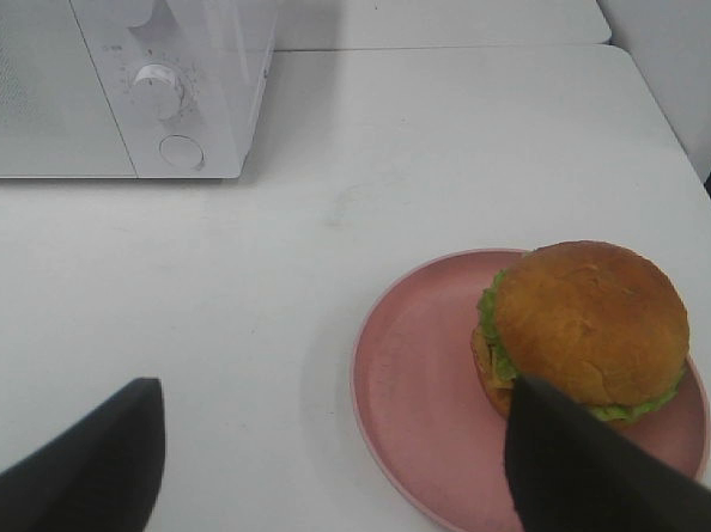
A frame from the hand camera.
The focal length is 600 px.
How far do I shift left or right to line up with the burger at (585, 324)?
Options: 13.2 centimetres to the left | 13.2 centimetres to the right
13.2 centimetres to the right
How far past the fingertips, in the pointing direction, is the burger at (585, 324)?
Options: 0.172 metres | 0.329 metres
0.172 metres
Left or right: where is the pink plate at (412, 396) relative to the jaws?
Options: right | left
right
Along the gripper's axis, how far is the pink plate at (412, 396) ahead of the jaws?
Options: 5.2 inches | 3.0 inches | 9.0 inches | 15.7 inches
9.0 inches
